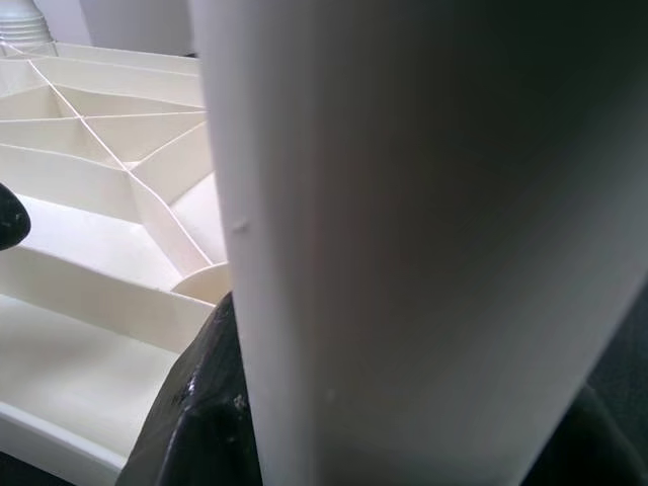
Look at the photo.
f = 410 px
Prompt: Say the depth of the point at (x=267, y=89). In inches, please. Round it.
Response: about 2 inches

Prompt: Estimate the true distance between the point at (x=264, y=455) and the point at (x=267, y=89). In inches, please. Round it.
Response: about 2 inches

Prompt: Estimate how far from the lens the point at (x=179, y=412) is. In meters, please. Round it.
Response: about 0.06 meters

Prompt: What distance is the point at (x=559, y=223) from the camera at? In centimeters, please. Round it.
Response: about 5 centimeters

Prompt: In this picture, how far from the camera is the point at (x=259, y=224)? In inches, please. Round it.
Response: about 2 inches

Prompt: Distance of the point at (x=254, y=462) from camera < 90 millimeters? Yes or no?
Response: yes

